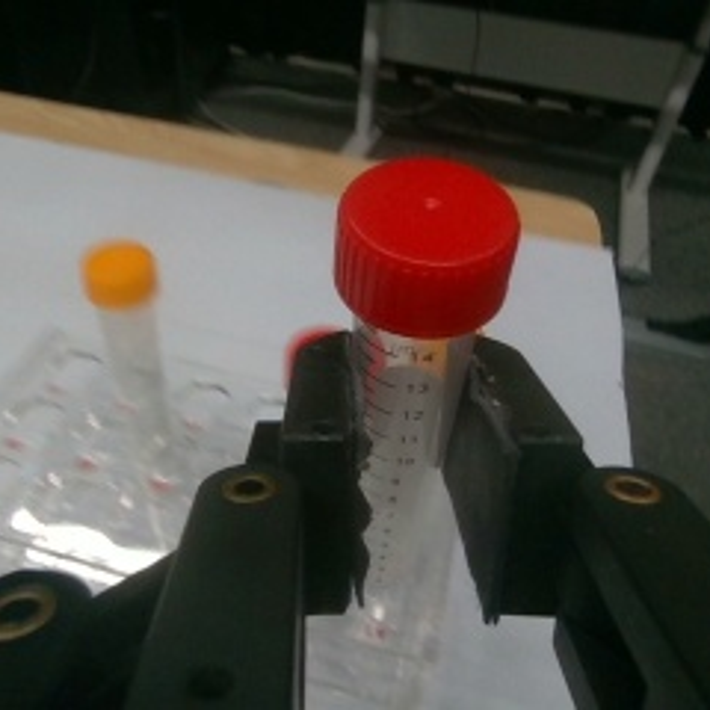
grip width for the red cap at pixel (x=430, y=214) (mm) = 18
